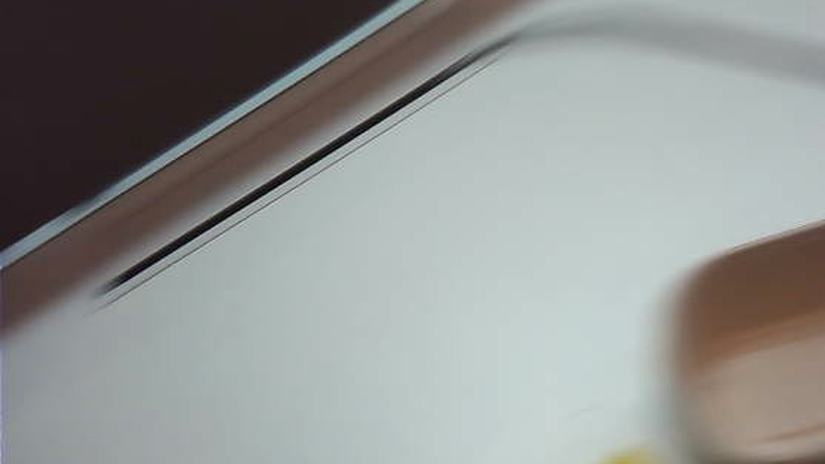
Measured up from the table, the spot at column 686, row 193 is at 0.0 centimetres.
